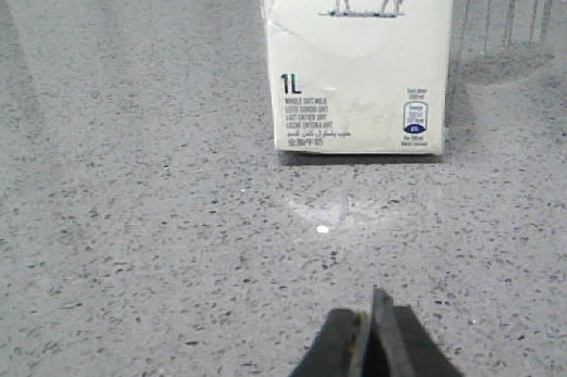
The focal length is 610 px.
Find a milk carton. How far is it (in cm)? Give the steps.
Location: (358, 47)
Endpoints: (265, 43), (450, 43)
Size in the image = 450 - 265 = 185 px
Real size: about 7.4 cm
Depth = focal length * real size / size in the image = 610 * 7.4 / 185 = 24.4 cm
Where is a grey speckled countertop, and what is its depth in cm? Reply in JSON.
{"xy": [127, 245], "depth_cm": 22.5}
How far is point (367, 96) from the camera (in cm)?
25.7
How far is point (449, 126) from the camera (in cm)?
30.8
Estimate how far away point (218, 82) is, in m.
0.358
